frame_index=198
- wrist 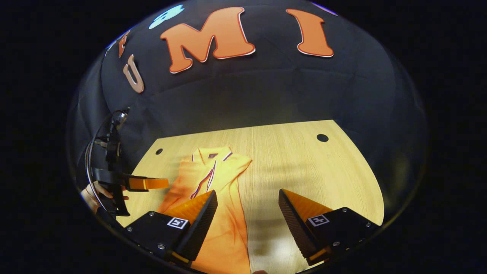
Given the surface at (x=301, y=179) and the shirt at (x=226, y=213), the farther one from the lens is the surface at (x=301, y=179).
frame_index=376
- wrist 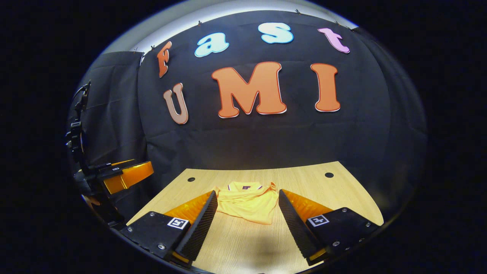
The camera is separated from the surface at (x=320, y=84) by 47.0 cm.
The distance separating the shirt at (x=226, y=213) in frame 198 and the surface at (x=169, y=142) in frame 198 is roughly 59.0 cm.
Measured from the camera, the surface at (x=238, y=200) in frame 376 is 48.0 cm away.
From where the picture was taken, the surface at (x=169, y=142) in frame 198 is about 64.8 cm away.
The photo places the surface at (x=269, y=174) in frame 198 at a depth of 36.2 cm.
